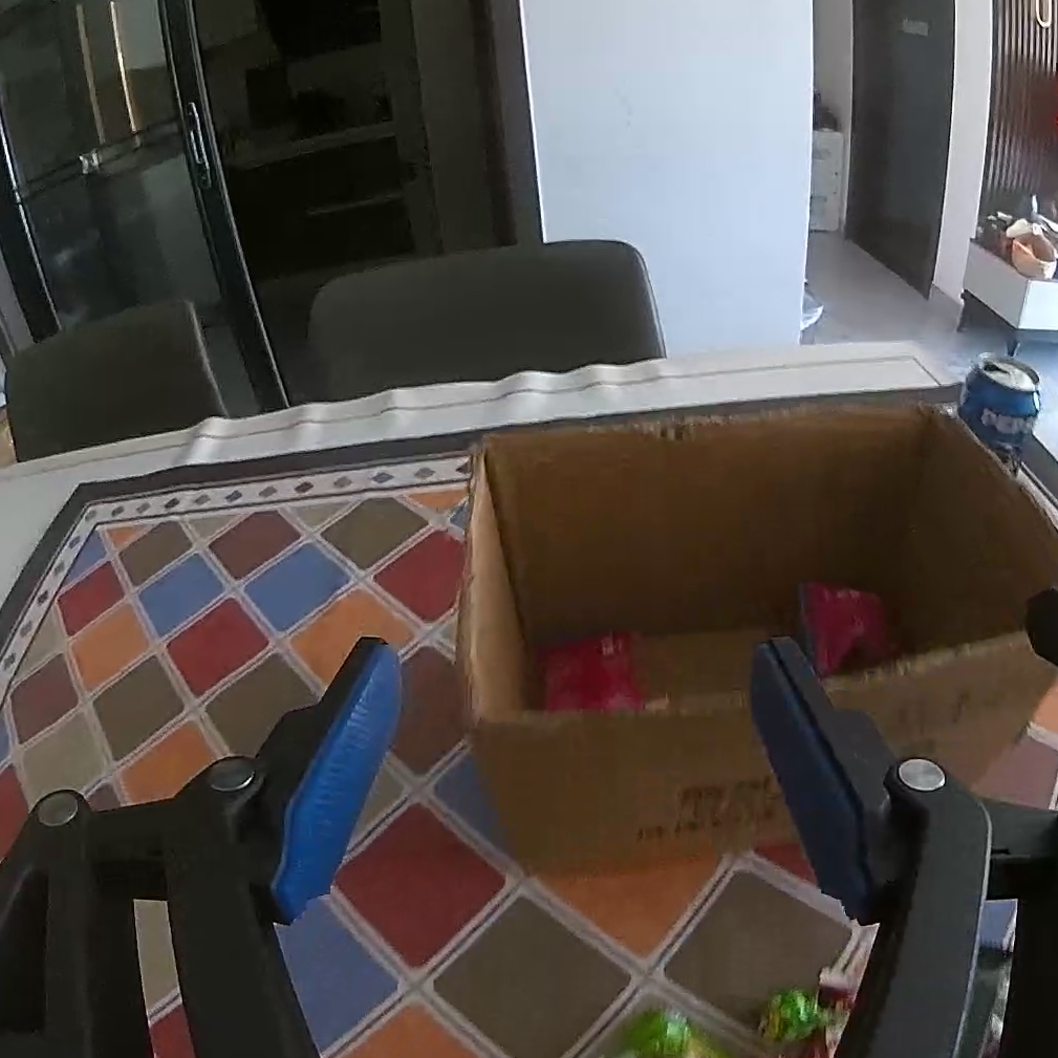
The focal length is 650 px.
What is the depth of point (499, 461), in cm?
28.3
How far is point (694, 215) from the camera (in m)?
1.273
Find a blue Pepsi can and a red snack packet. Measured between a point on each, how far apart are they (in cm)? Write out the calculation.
Blue Pepsi can: at (1003, 391), depth: about 37.1 cm
Red snack packet: at (584, 675), depth: about 31.7 cm
Gap in the image plane: about 33.3 cm
Depth gap = 37.1 - 31.7 = 5.4 cm
Distance = sqrt(gap in the image plane^2 + depth gap^2) = sqrt(33.3^2 + 5.4^2) = 33.7 cm
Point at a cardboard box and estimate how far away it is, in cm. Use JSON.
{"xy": [684, 533], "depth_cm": 31.5}
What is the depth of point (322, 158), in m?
2.726
